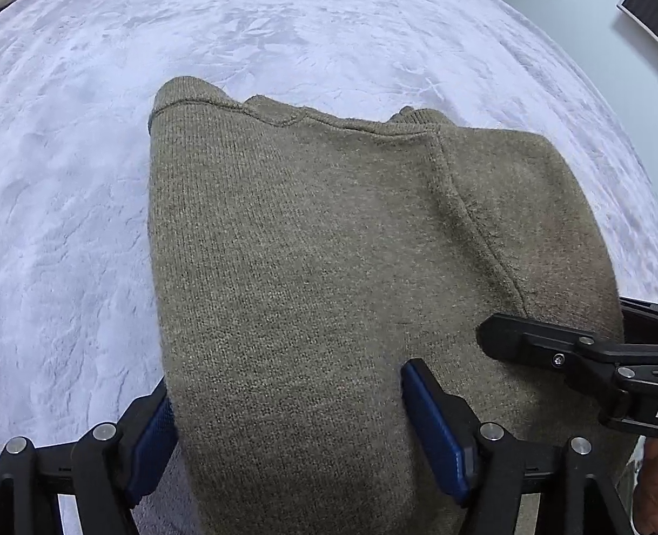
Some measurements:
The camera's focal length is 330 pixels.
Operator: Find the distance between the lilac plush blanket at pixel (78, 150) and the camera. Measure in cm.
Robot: Approx. 15.9cm.
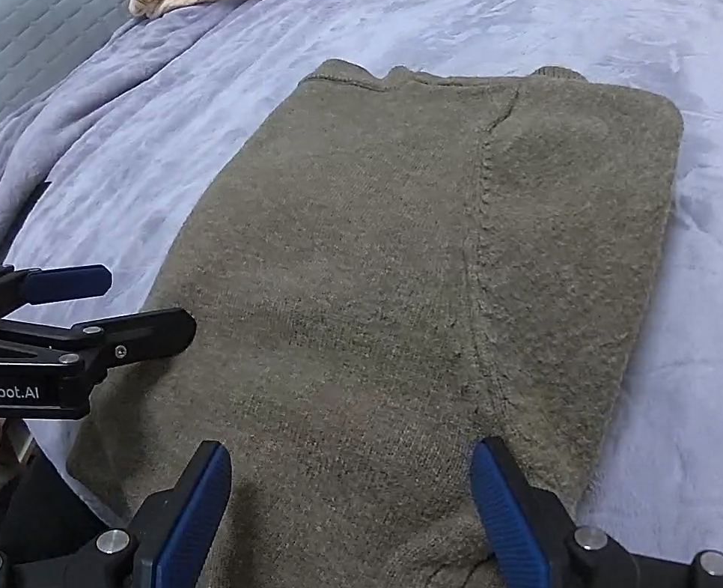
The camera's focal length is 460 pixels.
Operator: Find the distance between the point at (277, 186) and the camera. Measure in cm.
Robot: Approx. 20.2cm.
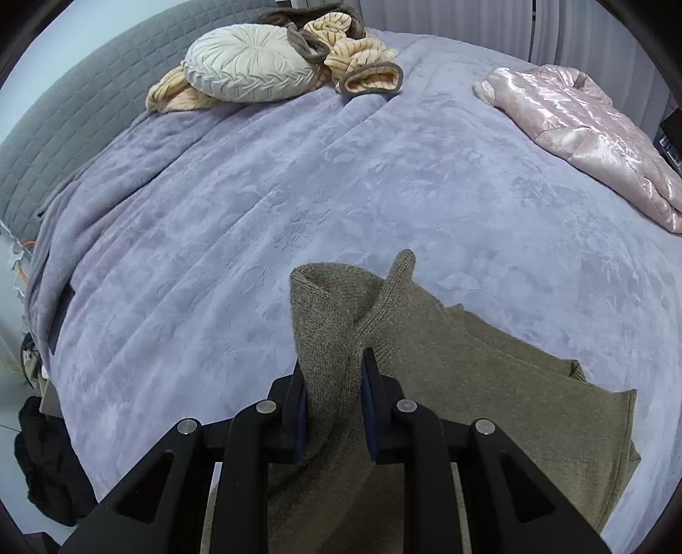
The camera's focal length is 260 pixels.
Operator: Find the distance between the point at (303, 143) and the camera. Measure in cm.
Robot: Approx. 37.2cm.
